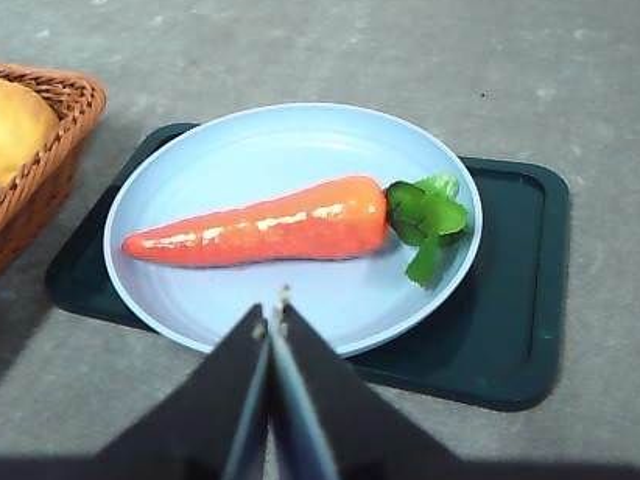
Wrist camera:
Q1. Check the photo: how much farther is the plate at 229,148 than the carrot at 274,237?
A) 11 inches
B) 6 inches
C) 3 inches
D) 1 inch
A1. C

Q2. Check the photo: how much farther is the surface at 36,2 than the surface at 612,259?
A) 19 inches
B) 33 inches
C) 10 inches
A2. C

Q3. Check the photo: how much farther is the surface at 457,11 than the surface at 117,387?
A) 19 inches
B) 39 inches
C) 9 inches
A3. C

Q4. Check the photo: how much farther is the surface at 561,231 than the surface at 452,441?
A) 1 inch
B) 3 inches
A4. B

